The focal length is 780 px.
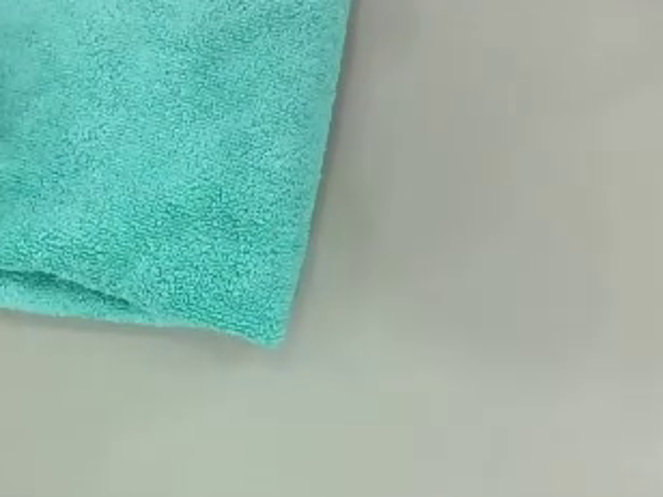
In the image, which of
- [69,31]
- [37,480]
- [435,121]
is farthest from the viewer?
[37,480]

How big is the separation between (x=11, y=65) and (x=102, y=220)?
0.072 m

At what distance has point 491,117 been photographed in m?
0.308

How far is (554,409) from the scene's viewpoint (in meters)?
0.333

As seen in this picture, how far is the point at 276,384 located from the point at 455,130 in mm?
129

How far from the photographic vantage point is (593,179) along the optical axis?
1.028ft

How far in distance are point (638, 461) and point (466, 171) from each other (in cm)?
15.9

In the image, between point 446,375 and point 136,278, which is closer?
point 136,278

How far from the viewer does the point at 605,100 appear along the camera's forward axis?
307 millimetres

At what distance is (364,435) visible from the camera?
0.334 m

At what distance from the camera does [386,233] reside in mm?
316

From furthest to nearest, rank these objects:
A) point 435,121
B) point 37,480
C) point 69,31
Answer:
point 37,480
point 435,121
point 69,31

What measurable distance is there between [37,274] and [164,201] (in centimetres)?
6.3

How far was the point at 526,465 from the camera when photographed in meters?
0.338

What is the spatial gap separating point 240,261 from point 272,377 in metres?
0.061

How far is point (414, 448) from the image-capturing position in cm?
33.5

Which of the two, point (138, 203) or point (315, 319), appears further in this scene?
point (315, 319)

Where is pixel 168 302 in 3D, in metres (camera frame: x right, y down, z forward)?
(-0.062, 0.020, 0.295)

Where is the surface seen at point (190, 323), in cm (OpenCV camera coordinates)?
(-5.5, 2.9, 30.2)

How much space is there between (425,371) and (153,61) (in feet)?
0.550

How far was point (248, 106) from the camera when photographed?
0.286 m

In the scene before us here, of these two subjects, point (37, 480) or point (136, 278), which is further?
point (37, 480)

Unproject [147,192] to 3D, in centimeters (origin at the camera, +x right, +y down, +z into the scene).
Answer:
(-6.8, -2.2, 28.7)
